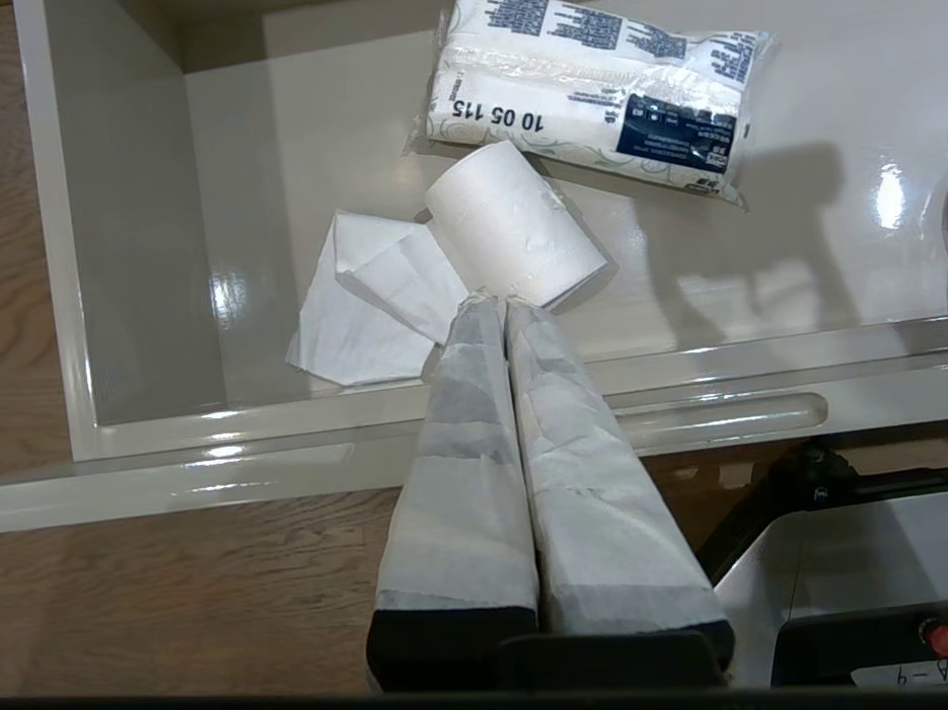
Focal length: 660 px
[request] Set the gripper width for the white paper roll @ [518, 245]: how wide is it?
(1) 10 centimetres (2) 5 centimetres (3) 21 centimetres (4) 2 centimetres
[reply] 1
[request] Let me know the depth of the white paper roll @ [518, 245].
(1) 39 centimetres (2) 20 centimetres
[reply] 1
